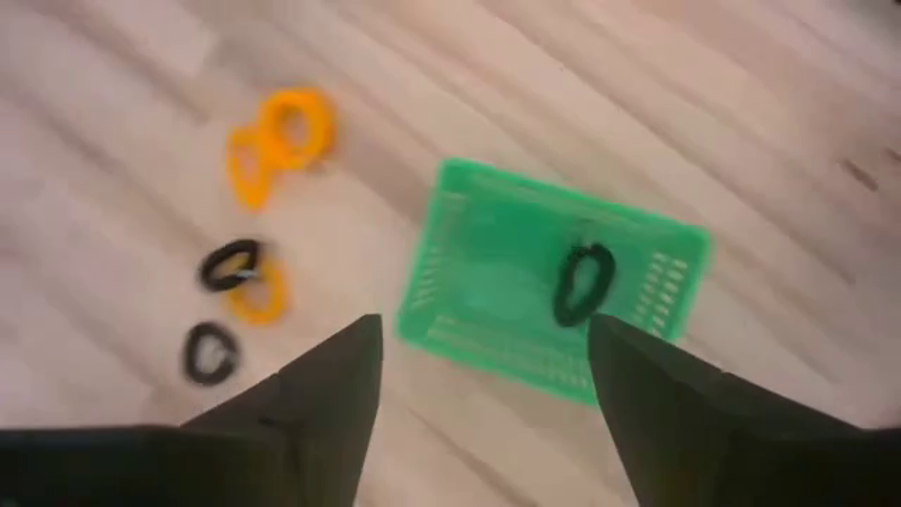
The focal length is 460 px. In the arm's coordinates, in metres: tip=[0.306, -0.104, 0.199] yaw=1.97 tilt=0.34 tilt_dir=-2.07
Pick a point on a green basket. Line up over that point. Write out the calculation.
Green basket: at (508, 223)
Spot straight below the gripper: (526, 255)
Gap right in the picture ~ -0.013 m
Gap up in the picture ~ 0.022 m
Picture right, in the arm's axes = (cos(yaw), sin(yaw)) = (cos(1.97), sin(1.97)) = (-0.389, 0.921)
Picture up, in the arm's axes = (-sin(yaw), cos(yaw)) = (-0.921, -0.389)
Move = gap right * picture right + gap up * picture up = -0.013 * (-0.389, 0.921) + 0.022 * (-0.921, -0.389) = (-0.015, -0.021) m
Goal = tip + move = (0.306, -0.104) + (-0.015, -0.021) = (0.291, -0.125) m
Distance to move = sqrt((-0.015)**2 + (-0.021)**2) = 0.026 m
Already lined up (within 0.02 m)? 0.026 >= 0.02, so no
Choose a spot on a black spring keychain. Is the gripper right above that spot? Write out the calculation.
Black spring keychain: at (570, 314)
Spot straight below the gripper: (526, 255)
Gap right in the picture ~ 0.030 m
Gap up in the picture ~ -0.038 m
Picture right, in the arm's axes = (cos(yaw), sin(yaw)) = (cos(1.97), sin(1.97)) = (-0.389, 0.921)
Picture up, in the arm's axes = (-sin(yaw), cos(yaw)) = (-0.921, -0.389)
Move = gap right * picture right + gap up * picture up = 0.030 * (-0.389, 0.921) + (-0.038) * (-0.921, -0.389) = (0.023, 0.042) m
Goal = tip + move = (0.306, -0.104) + (0.023, 0.042) = (0.329, -0.062) m
Distance to move = sqrt(0.023**2 + 0.042**2) = 0.048 m
Lined up (within 0.02 m)? 0.048 >= 0.02, so no
